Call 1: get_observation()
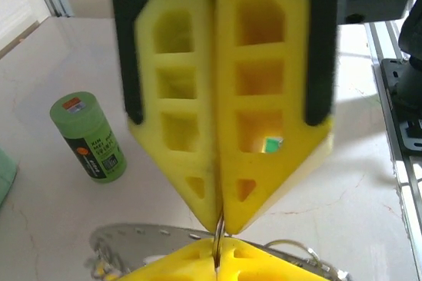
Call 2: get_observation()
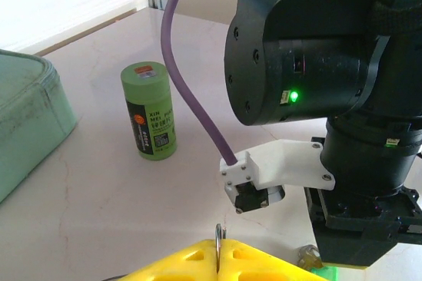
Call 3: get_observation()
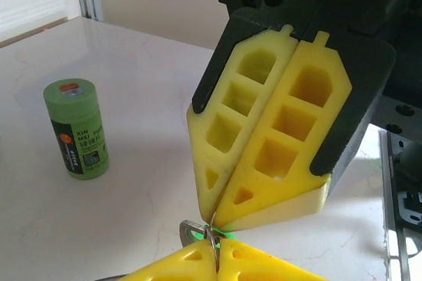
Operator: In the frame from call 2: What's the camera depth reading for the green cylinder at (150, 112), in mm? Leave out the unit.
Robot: 320
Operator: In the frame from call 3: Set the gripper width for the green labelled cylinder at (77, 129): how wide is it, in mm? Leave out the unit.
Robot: 48
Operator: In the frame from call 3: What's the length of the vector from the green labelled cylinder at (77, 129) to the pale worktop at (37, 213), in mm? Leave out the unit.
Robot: 99
